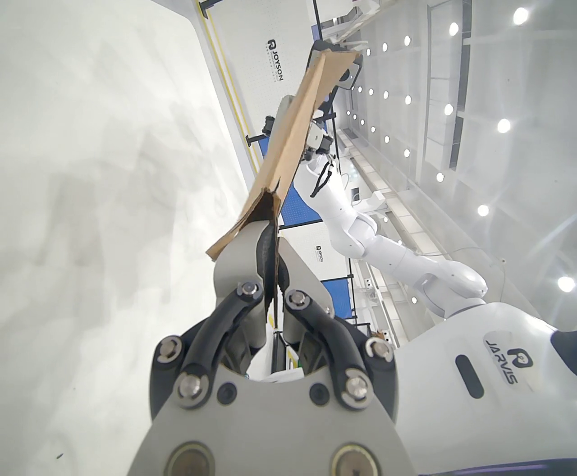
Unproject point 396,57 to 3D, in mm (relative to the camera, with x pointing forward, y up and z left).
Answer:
(4309, 3899, -2569)

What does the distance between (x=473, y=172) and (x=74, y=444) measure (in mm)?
4959

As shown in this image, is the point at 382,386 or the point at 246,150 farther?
the point at 246,150

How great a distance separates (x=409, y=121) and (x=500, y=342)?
5709mm

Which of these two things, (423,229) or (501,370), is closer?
(501,370)

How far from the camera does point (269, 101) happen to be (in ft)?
8.779

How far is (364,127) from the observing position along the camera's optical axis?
6.180m

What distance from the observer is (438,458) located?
310 millimetres

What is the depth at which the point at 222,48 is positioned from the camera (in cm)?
239.2

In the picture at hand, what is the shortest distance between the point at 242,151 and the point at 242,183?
7.694ft

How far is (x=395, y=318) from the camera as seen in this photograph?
4.933 meters

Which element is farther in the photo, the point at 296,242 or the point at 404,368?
the point at 296,242

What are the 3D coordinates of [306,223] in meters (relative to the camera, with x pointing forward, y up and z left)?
(3.541, 0.299, -0.504)

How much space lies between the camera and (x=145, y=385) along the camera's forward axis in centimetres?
20.9

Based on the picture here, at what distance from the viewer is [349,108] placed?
6.103 meters

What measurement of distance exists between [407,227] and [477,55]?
333.4cm

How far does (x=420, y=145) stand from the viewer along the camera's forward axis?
174.60 inches

